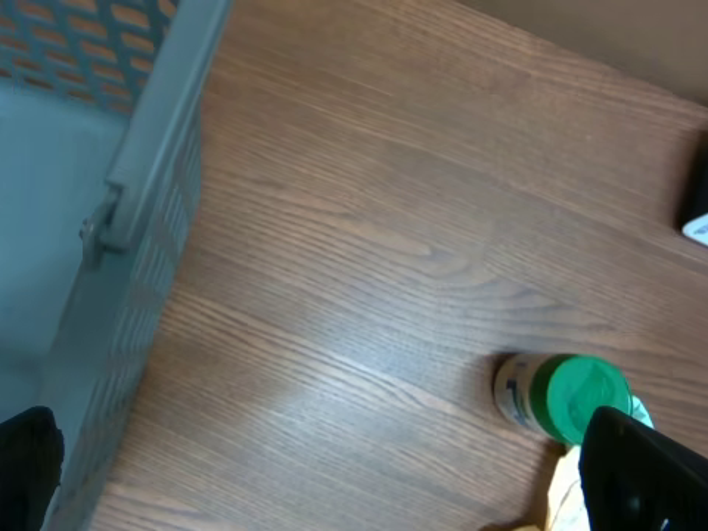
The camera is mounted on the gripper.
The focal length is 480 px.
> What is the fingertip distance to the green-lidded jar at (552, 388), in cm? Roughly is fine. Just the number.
25
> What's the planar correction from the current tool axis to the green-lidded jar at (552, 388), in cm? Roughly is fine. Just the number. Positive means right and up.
16, -12
